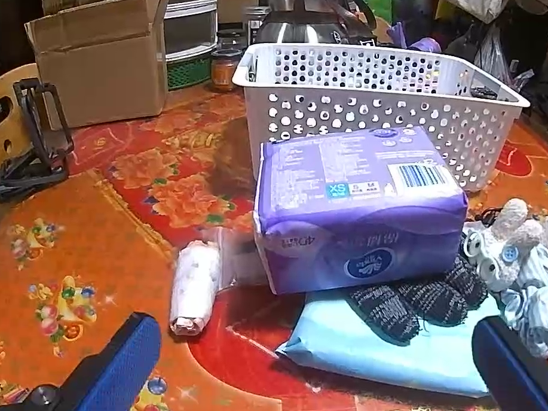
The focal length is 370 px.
**Look at the white perforated basket @ x=300, y=88. Is the cardboard box @ x=101, y=53 farther from the camera than that, or closer? Format: JSON**
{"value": "farther"}

**What camera-frame translation would place the cardboard box @ x=101, y=53 exactly where the purple soft pack @ x=363, y=207 is (left/right, up/down, forward/back)? I need it in mm. Count left and down and forward as positive. Format: JSON**
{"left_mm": -348, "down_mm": 234, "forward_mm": -257}

**In the wrist camera image, does the cardboard box @ x=101, y=53 need to be moved right or left to be at the white perforated basket @ x=300, y=88? Format: JSON**
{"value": "right"}

